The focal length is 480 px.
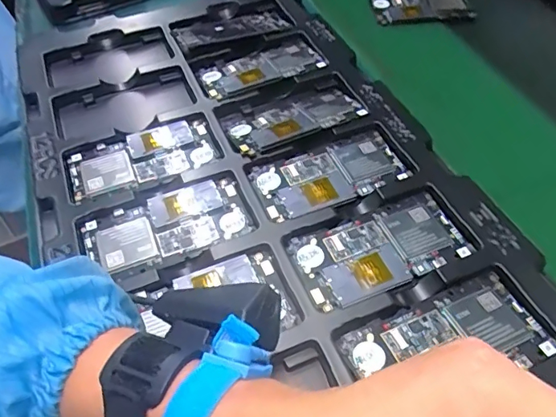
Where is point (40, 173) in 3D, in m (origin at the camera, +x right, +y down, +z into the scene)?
(-0.206, -0.030, 0.421)

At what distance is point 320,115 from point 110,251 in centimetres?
22.4

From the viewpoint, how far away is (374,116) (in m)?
0.450

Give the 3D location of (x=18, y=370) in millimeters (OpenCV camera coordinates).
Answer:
(-121, 75, 225)

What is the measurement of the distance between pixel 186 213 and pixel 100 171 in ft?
0.319

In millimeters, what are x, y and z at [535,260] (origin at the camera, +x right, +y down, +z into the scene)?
(183, 37, 344)

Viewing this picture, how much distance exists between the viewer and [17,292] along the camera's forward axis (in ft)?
0.785

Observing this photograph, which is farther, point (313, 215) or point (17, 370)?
point (313, 215)

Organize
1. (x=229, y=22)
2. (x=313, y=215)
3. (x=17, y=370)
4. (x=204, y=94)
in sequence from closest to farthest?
(x=17, y=370), (x=313, y=215), (x=204, y=94), (x=229, y=22)

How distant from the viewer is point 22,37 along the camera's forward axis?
0.595 m

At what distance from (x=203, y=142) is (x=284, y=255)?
14.3 centimetres

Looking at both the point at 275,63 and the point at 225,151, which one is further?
the point at 275,63

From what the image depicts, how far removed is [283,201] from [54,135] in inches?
8.99

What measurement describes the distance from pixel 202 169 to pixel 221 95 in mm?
99

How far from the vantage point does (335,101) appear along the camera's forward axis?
47.1 centimetres

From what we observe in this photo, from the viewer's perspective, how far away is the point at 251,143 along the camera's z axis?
43.9cm

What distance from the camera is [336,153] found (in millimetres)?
428

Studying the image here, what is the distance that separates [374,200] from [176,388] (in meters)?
0.237

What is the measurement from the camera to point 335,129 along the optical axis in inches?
17.28

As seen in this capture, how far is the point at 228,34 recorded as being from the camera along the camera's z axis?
0.553 meters

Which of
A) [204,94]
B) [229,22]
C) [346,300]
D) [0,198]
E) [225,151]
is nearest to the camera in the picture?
[346,300]

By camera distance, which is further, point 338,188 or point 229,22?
point 229,22

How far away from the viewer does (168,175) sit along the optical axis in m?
0.422
